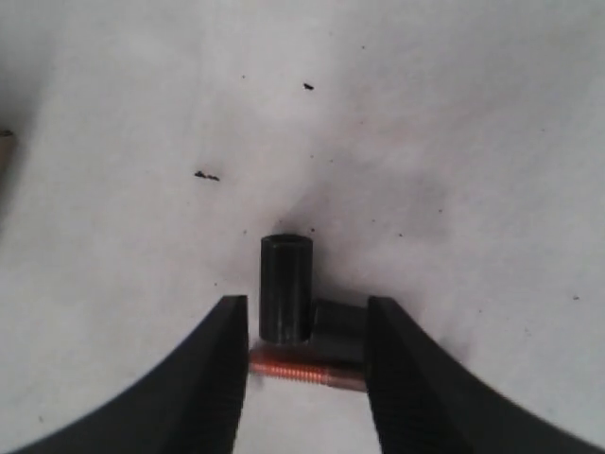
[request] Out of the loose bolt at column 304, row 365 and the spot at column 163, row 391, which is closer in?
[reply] spot at column 163, row 391
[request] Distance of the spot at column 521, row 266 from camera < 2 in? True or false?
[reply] false
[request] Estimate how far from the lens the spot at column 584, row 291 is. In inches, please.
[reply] 5.3
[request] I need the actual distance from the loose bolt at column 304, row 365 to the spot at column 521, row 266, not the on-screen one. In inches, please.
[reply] 2.8
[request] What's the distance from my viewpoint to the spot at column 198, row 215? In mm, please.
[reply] 146
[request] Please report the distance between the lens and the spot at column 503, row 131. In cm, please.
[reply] 13.7
